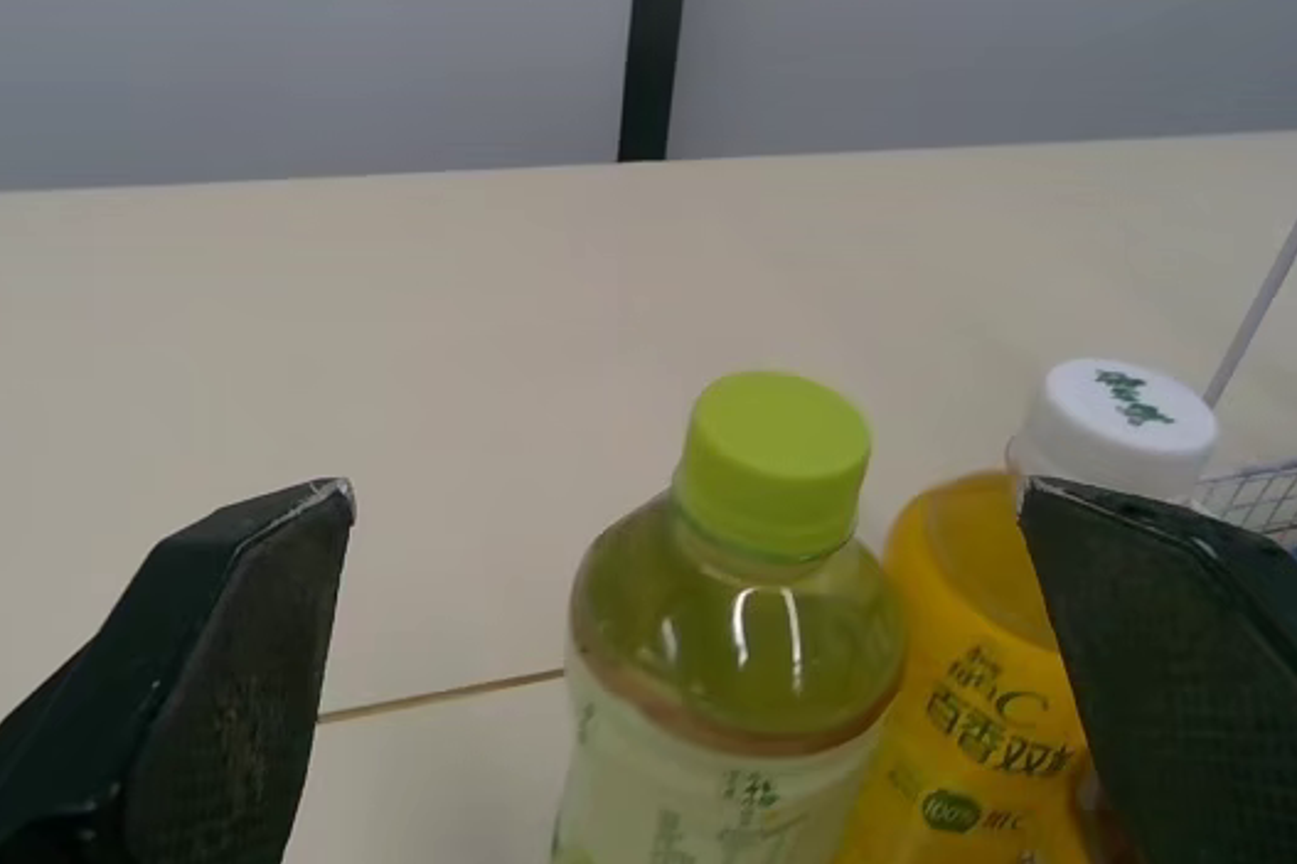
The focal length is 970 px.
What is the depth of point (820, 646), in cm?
16.3
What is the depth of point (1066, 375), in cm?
16.4
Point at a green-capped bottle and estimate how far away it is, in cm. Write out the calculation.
Location: (734, 688)
Endpoints: (570, 678), (892, 704)
Apparent size = √((892 - 570)² + (704 - 678)²) = 323 px
Real size ≈ 5.7 cm
Distance = focal length × real size / apparent size = 970 × 5.7 / 323 = 17.1 cm
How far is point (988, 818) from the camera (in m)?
0.191
